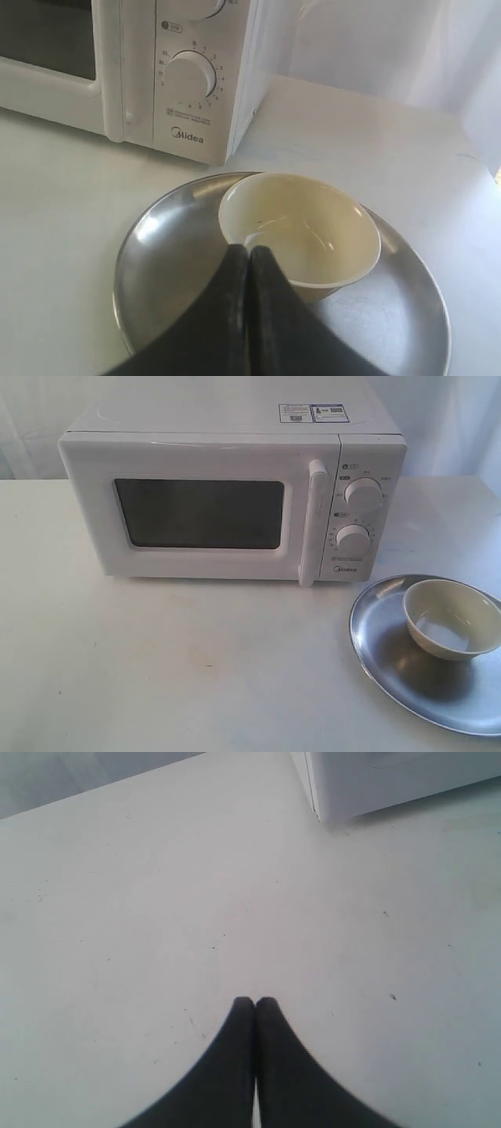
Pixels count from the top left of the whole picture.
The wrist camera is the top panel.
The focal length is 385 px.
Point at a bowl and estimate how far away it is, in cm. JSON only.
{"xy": [306, 227], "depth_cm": 36.2}
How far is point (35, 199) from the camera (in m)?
0.365
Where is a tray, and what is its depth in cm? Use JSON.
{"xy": [171, 267], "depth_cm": 32.0}
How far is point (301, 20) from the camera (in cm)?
78.2
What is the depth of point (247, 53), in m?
0.370
